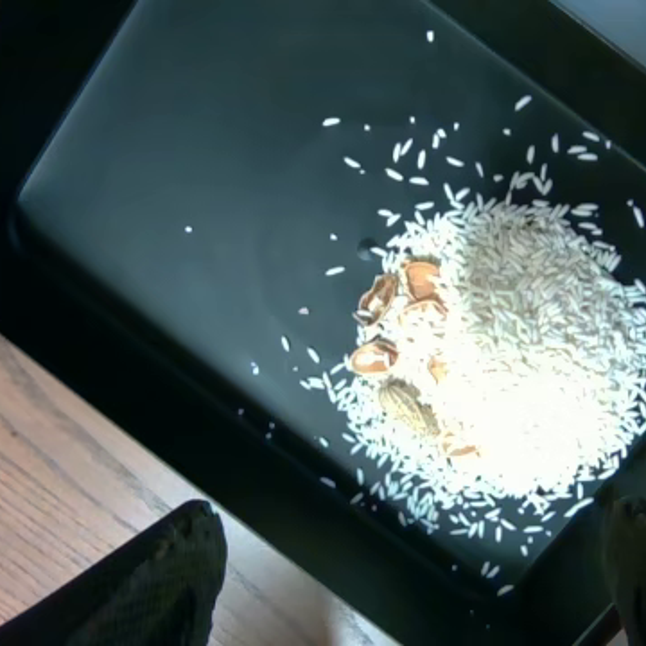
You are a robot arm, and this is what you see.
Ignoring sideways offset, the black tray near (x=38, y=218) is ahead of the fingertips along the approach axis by 15.2 cm.
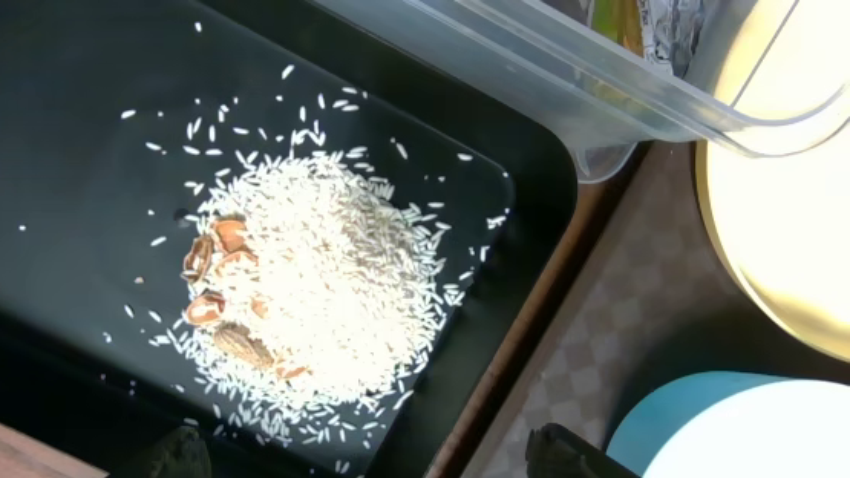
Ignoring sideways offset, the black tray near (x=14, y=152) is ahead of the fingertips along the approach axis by 13.9 cm.
